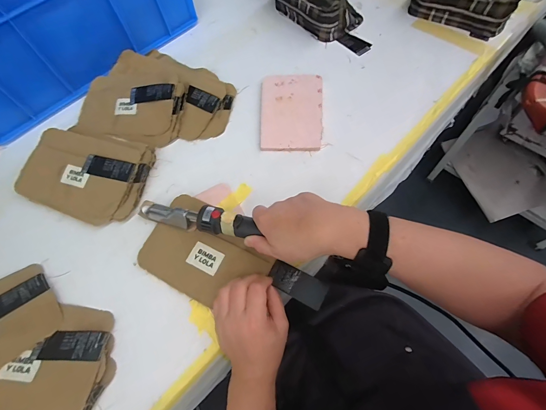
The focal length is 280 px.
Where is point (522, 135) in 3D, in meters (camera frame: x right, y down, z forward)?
(0.929, -0.259, 1.062)

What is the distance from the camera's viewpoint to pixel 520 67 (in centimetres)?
73.0

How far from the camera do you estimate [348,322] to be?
0.467 metres

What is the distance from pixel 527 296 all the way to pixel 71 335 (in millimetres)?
528

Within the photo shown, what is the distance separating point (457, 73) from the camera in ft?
1.785

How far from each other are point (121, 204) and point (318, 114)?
372 mm

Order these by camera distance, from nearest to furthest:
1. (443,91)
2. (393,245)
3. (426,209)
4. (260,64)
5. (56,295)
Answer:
(393,245), (56,295), (443,91), (260,64), (426,209)

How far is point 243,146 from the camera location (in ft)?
1.668

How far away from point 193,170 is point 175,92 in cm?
15.6

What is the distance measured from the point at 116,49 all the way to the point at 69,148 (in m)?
0.239

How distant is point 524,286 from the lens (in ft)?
0.886

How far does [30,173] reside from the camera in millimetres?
489

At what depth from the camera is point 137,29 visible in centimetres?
59.2

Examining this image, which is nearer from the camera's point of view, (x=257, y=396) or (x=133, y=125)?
(x=257, y=396)

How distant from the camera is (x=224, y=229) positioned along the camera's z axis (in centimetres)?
38.6

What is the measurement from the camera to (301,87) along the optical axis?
55.6 cm

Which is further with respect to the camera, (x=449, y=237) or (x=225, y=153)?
(x=225, y=153)

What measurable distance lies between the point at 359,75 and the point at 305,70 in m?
0.107

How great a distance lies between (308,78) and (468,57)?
31.6 cm

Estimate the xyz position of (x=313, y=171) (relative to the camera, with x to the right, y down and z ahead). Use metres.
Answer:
(0.067, -0.056, 0.475)

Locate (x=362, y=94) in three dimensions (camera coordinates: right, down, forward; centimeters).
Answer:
(17.1, -21.0, 54.2)

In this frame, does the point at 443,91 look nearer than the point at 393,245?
No

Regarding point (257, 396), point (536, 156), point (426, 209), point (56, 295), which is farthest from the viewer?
point (426, 209)
